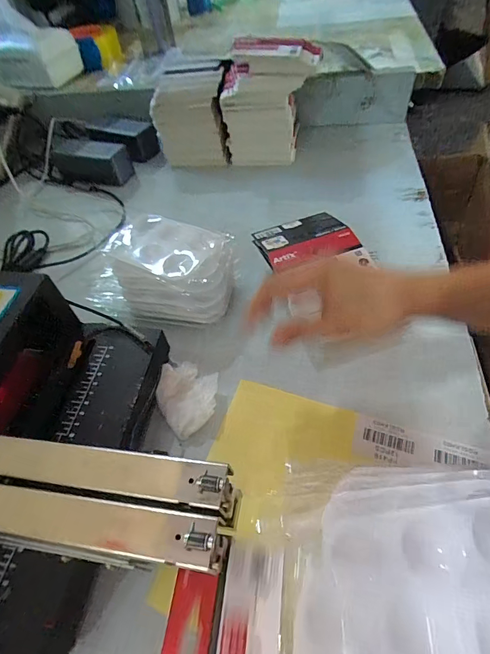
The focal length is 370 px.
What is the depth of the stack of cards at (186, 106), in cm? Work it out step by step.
Opposite edges: (191, 63), (191, 166)
Actual span: about 17.5 cm
Span in pixels = 166 - 63 = 103 px
Depth = focal length * actual span / span in pixels = 370 * 17.5 / 103 = 62.9 cm
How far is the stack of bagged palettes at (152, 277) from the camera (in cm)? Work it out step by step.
Opposite edges: (92, 287), (234, 287)
Actual span: about 16.8 cm
Span in pixels = 234 - 92 = 142 px
Depth = focal length * actual span / span in pixels = 370 * 16.8 / 142 = 43.8 cm
